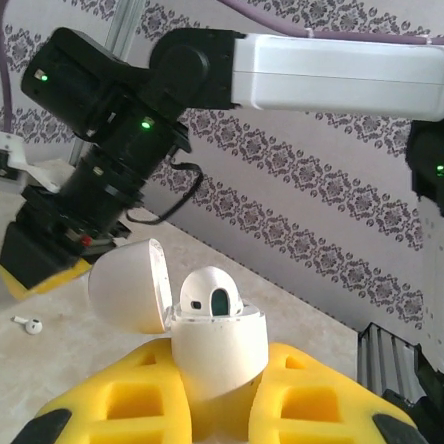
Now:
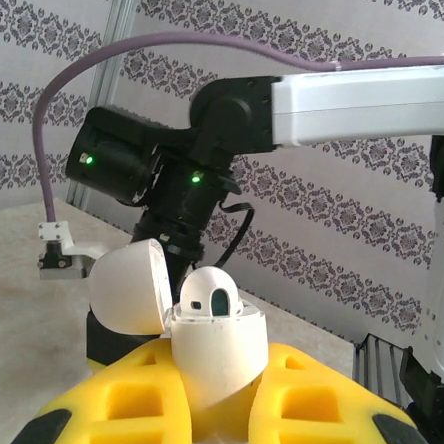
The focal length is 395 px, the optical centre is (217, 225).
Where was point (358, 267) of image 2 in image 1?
[368, 255]
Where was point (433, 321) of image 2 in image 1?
moved
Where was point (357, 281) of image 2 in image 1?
[365, 269]
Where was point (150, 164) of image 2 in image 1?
moved
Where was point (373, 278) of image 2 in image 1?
[381, 267]
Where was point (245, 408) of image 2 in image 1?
moved
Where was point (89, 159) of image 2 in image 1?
moved
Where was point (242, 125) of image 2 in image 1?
moved
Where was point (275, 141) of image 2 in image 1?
moved
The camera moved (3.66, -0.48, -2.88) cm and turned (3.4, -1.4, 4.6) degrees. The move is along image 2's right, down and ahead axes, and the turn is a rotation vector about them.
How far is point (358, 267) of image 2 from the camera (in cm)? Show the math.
In image 1: (368, 255)
Lens distortion: small
Corrected for the turn = (368, 255) rotated by (-3.4, 1.4, -4.6) degrees = (383, 266)
Disparity in x = 383 - 358 = 25 px
Pixels from centre = 383 - 217 = 166 px
Depth = (focal length * move right - pixels from centre * move ahead) / disparity = (395 * 3.66 - 166 * (-2.88)) / 25 = (1445.7 - (-478.08)) / 25 = 1923.78 / 25 = 77.0 cm
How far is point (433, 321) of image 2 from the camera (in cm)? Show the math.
In image 1: it moved, so can't triangulate
Estimated depth: about 41.2 cm
